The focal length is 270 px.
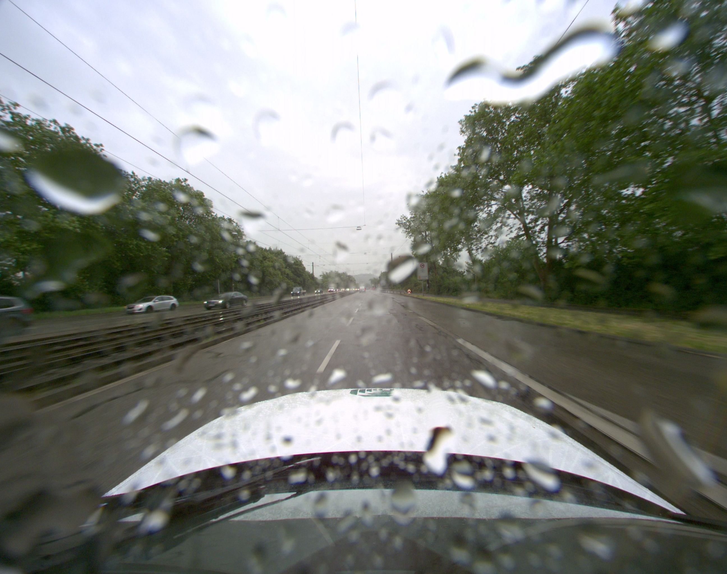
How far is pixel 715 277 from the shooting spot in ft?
39.7

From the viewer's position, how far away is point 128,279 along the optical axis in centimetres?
3810

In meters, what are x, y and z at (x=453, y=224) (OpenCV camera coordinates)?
(7.64, -5.38, 24.42)

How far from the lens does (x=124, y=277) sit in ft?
120

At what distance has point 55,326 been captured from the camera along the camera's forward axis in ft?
42.9

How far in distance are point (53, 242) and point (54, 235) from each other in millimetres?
1039

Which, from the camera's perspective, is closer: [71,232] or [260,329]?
[260,329]

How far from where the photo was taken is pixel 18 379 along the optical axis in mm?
5244

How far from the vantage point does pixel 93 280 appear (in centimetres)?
2619

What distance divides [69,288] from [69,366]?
97.5ft

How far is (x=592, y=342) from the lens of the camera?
7249 mm

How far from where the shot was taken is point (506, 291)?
88.7ft

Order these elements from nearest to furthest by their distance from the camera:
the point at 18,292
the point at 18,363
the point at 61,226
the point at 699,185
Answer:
1. the point at 18,363
2. the point at 699,185
3. the point at 61,226
4. the point at 18,292

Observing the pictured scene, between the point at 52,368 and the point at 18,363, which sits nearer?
the point at 52,368

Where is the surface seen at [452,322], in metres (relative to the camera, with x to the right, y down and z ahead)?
(3.58, 1.55, 11.65)

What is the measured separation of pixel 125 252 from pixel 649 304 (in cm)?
4536

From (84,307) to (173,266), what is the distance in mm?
12534

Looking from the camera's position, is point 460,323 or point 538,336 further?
point 460,323

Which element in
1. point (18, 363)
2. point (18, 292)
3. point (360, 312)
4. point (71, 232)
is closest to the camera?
point (18, 363)

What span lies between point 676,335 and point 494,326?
15.5 ft

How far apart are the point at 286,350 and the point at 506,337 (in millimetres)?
6294

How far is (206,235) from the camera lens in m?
37.7

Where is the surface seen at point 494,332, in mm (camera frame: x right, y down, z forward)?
(4129, 1526, 8896)
